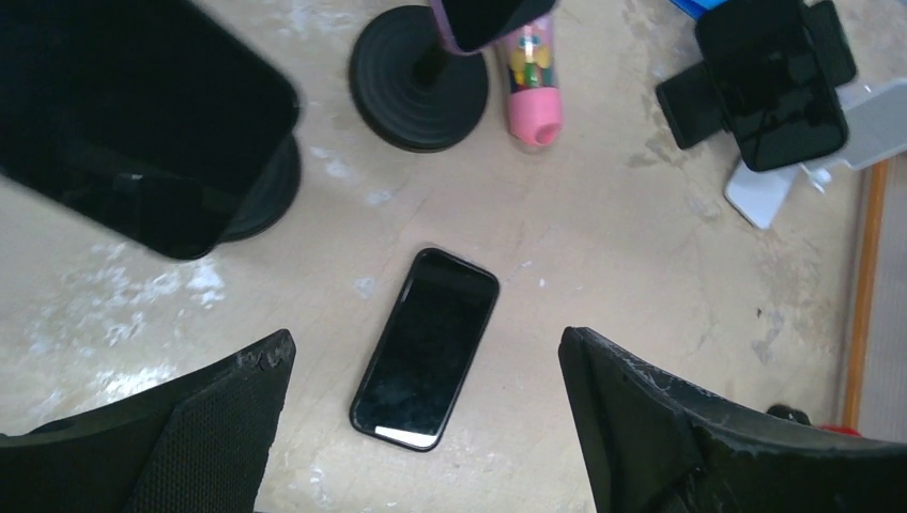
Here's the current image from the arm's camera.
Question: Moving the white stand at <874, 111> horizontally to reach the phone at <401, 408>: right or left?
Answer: left

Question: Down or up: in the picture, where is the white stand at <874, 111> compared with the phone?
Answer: up

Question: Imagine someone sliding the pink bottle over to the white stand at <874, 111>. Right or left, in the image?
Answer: right

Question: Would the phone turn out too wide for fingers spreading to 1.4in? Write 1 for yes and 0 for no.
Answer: 1

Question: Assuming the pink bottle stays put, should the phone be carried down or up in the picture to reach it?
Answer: up

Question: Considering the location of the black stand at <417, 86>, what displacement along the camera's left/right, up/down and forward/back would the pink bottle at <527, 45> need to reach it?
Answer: 3.3in left, then 1.3in down, then 0.1in back

